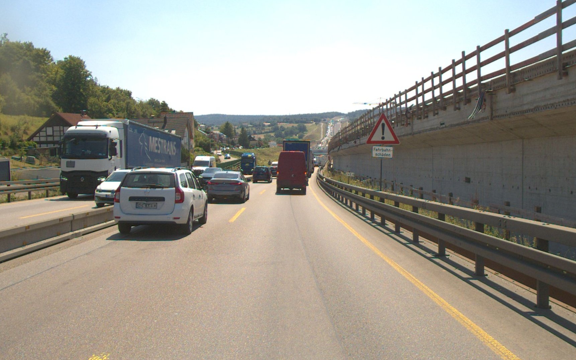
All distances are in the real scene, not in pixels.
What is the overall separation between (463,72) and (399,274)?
12.0 meters

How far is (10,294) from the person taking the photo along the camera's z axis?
6640mm

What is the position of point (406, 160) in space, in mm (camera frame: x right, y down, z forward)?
(7212, -1121, 32880)

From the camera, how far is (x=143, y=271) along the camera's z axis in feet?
27.1

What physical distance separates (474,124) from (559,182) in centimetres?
402

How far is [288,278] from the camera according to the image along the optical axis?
25.3ft

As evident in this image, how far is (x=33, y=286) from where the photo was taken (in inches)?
280

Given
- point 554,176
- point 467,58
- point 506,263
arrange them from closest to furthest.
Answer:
point 506,263, point 554,176, point 467,58

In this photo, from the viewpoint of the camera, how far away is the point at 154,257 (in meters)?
9.48

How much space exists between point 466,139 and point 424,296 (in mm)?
15471

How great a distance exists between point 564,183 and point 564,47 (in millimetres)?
3927

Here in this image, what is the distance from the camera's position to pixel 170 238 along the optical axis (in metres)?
12.2

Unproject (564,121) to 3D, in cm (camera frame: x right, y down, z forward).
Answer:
(686, -139, 1337)

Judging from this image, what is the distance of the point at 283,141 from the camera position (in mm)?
51242

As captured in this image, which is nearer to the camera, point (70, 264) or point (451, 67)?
point (70, 264)

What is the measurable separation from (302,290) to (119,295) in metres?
2.28

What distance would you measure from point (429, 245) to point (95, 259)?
267 inches

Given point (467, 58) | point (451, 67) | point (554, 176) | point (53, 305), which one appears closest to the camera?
point (53, 305)

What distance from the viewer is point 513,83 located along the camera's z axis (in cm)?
1505

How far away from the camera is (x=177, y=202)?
37.8ft

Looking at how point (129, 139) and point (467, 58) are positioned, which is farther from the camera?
point (129, 139)

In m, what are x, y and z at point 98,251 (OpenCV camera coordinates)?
(-3.58, 1.29, 10.22)

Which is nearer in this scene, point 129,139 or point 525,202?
point 525,202
